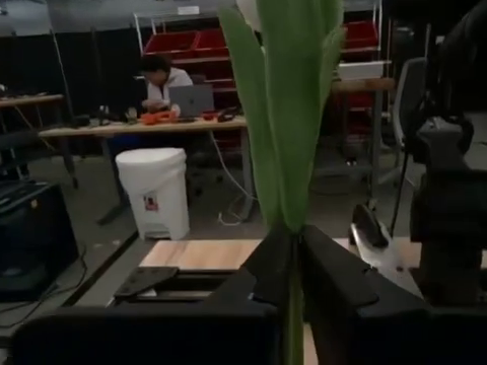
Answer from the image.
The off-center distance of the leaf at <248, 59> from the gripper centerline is 1.7 centimetres left.
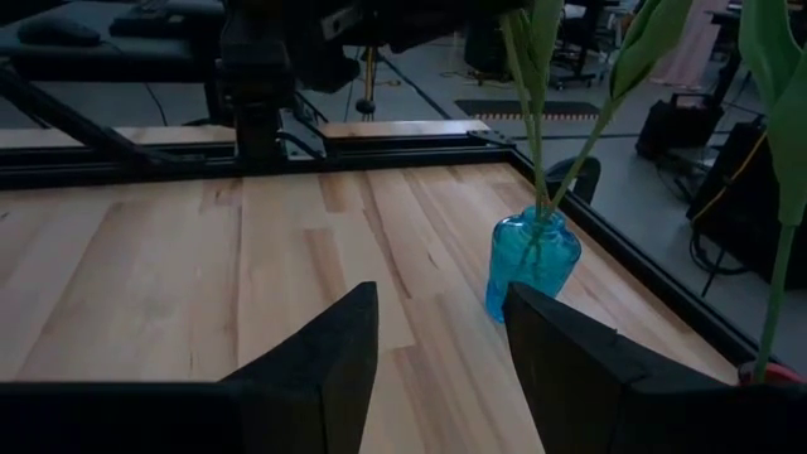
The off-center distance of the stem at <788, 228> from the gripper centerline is 14.9 centimetres right.
